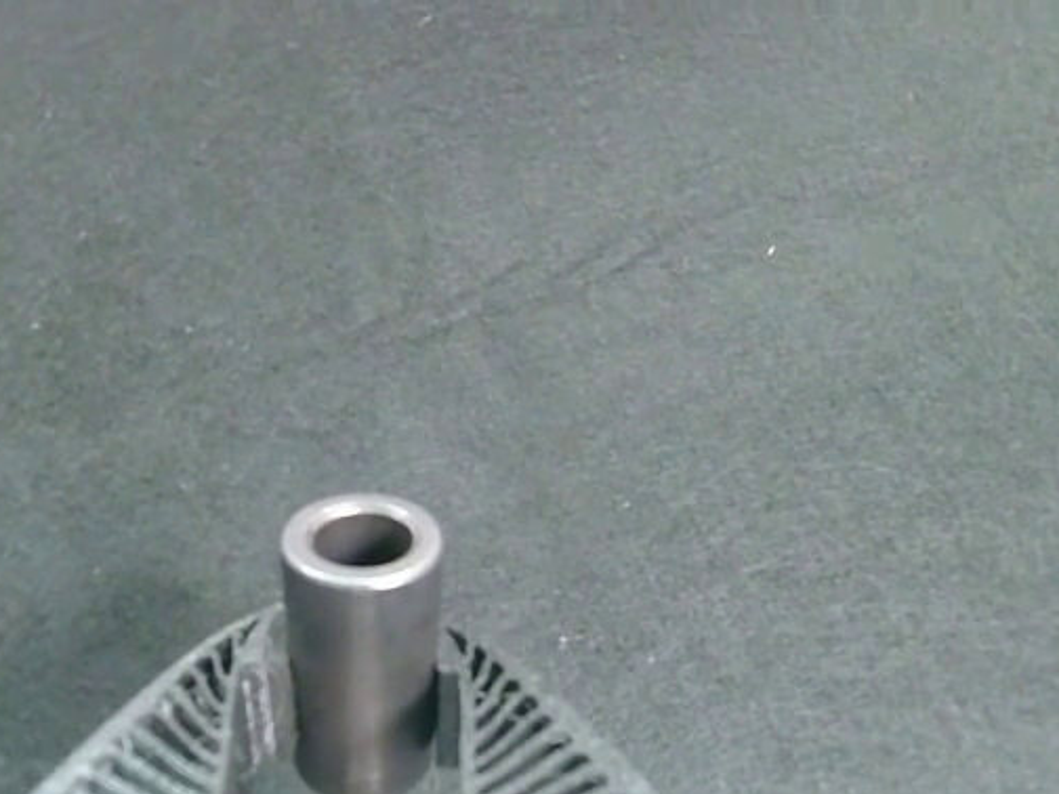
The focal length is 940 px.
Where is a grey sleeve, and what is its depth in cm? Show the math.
Position in the image: (360, 641)
Edges: (288, 648), (438, 648)
Size in pixels = 438 − 288 = 150 px
Physical size ≈ 1.9 cm
Distance from the camera = focal length × physical size / size in pixels = 940 × 1.9 / 150 = 11.9 cm
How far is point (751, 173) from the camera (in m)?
0.23
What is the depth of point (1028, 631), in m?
0.18
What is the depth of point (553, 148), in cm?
22.8
